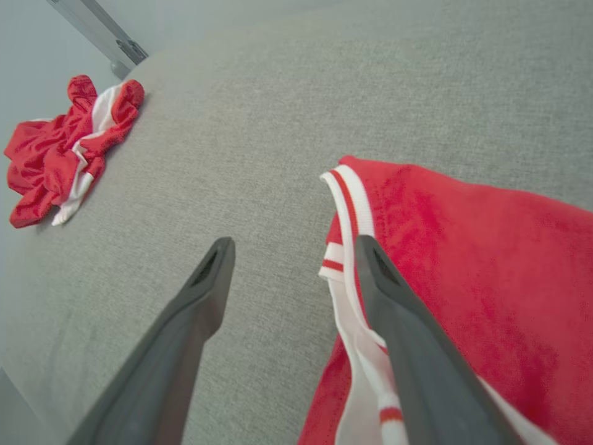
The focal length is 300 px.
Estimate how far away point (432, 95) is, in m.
0.194
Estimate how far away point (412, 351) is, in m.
0.067
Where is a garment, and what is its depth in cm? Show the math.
Position in the image: (56, 149)
Opposite edges: (11, 222), (96, 93)
Apparent span = sqrt((96 - 11)**2 + (222 - 93)**2) = 154 px
Physical span ~ 20.2 cm
Distance = focal length * physical span / apparent span = 300 * 20.2 / 154 = 39.4 cm
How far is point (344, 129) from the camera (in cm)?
21.3
